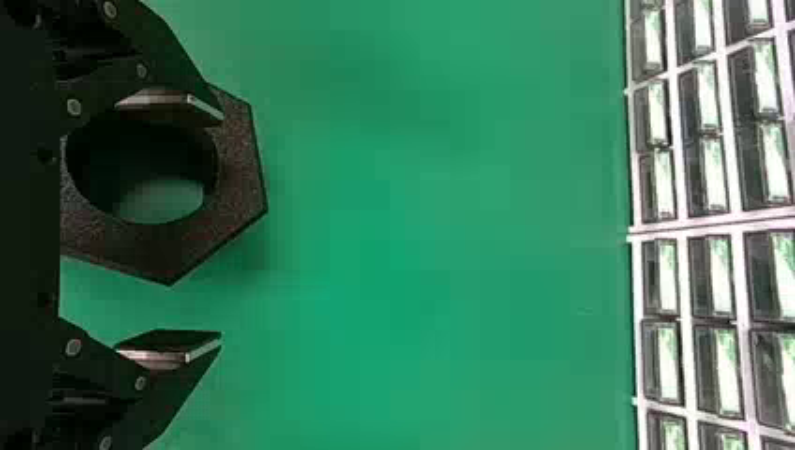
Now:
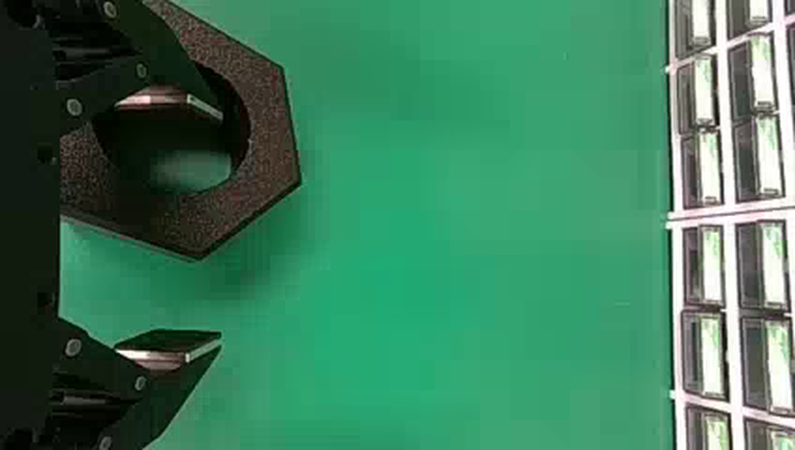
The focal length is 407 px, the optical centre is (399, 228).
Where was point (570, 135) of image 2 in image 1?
[534, 155]
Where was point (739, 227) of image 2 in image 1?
[691, 241]
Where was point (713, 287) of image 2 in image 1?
[669, 298]
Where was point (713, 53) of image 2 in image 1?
[665, 78]
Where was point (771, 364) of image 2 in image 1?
[720, 370]
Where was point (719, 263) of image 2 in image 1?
[673, 275]
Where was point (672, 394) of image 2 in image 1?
[634, 401]
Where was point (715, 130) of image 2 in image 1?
[668, 149]
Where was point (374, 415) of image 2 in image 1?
[344, 428]
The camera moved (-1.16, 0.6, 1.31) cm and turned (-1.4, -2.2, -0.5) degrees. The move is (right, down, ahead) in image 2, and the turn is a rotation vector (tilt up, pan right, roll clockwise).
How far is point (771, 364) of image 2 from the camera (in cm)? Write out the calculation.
Same point in image 1: (720, 370)
Lens distortion: small
With the camera's turn undone = (720, 370) rotated by (1.4, 2.2, 0.5) degrees = (742, 366)
Disparity in x = 742 - 771 = -29 px
Pixels from centre = 742 - 399 = 343 px
Depth = (focal length · move right - pixels from centre · move ahead) / disparity = (407 · (-1.16) - 343 · 1.31) / (-29) = (-472.12 - 449.33) / (-29) = -921.45 / (-29) = 31.8 cm
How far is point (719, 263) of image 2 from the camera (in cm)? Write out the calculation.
Same point in image 1: (673, 275)
Lens distortion: small
With the camera's turn undone = (673, 275) rotated by (1.4, 2.2, 0.5) degrees = (695, 269)
Disparity in x = 695 - 719 = -24 px
Pixels from centre = 695 - 399 = 296 px
Depth = (focal length · move right - pixels from centre · move ahead) / disparity = (407 · (-1.16) - 296 · 1.31) / (-24) = (-472.12 - 387.76) / (-24) = -859.88 / (-24) = 35.8 cm
